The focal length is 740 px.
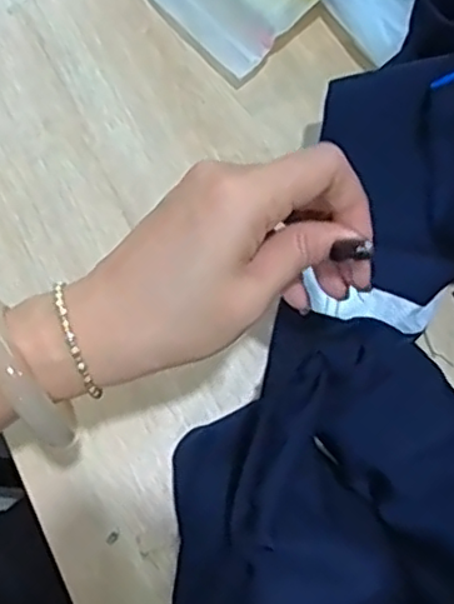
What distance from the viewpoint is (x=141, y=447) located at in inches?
15.43

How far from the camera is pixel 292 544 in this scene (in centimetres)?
31.3

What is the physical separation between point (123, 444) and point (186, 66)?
23.7 cm

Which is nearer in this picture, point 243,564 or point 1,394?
point 1,394

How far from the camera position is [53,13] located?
1.530 ft

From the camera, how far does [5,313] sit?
29.6 cm

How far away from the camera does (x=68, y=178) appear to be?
432mm

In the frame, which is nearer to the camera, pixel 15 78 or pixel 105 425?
pixel 105 425

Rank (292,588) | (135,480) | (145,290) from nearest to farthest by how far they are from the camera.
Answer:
1. (145,290)
2. (292,588)
3. (135,480)

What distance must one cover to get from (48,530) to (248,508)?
12.1 cm

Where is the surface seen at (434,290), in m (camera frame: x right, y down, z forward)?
(0.109, -0.006, 0.396)

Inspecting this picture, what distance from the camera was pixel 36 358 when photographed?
27.5cm

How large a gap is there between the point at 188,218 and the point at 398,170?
16.1cm

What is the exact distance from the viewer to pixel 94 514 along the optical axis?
1.257ft

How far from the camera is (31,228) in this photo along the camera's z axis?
1.387 ft

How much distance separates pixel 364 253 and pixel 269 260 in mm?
40

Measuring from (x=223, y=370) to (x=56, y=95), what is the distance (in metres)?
0.200

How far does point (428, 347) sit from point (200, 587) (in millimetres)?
177

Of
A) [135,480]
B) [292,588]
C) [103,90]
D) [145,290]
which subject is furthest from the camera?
[103,90]

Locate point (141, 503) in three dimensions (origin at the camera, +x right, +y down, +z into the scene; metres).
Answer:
(-0.044, 0.104, 0.385)

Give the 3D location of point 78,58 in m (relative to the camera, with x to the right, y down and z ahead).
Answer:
(-0.095, -0.156, 0.457)

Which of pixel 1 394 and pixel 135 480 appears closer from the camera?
pixel 1 394

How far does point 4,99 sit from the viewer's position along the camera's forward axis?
44.7 cm
